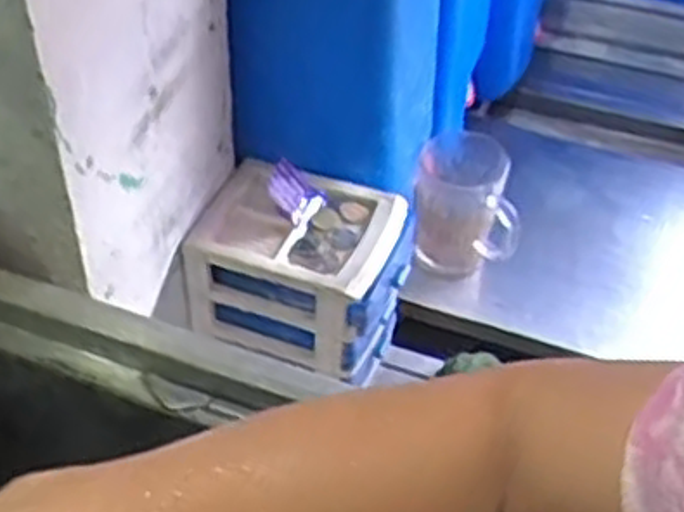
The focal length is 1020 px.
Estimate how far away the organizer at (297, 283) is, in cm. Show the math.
Edges: (184, 239), (400, 295)
Physical span ≈ 20.3 cm
Apparent span = √((400 - 184)² + (295 - 239)²) = 223 px
Distance from the camera = focal length × physical span / apparent span = 1020 × 20.3 / 223 = 92.9 cm
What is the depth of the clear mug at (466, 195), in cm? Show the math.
Edges: (466, 130), (466, 276)
Physical span ≈ 14.6 cm
Apparent span = 276 - 130 = 146 px
Distance from the camera = focal length × physical span / apparent span = 1020 × 14.6 / 146 = 102.0 cm
